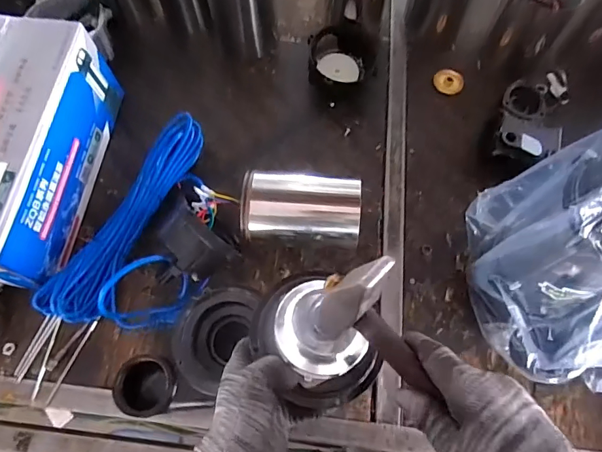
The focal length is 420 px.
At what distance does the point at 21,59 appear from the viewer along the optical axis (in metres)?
0.644

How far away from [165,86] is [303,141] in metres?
0.306

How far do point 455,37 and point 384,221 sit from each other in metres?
0.439

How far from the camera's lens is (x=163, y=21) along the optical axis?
2.958ft

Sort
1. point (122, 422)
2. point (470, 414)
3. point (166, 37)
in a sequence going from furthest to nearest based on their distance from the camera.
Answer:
point (122, 422) > point (166, 37) > point (470, 414)

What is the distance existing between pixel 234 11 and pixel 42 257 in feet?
1.765

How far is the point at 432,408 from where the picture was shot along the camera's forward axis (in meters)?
0.329

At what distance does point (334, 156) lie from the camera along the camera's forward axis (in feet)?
2.545

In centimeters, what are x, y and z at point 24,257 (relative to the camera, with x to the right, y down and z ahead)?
(-39.3, 4.5, 60.5)

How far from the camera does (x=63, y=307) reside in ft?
2.082

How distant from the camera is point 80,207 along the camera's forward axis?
721 mm

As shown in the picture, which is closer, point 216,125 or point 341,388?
point 341,388

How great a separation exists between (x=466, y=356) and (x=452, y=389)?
1.212 ft

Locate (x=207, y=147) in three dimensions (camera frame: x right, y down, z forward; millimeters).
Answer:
(-169, -143, 771)

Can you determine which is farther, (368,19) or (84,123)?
(368,19)

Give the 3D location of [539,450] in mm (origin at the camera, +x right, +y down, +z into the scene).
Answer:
(160, 150, 284)

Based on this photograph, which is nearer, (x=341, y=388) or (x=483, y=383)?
(x=483, y=383)

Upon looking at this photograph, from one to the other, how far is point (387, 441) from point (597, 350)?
11.76 inches

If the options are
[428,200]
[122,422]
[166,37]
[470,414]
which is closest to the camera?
[470,414]

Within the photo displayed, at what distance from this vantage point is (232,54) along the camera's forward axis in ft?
2.866

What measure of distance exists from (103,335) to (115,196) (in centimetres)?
25.1

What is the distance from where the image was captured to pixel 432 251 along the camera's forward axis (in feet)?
2.347

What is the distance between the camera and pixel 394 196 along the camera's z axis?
75.4cm
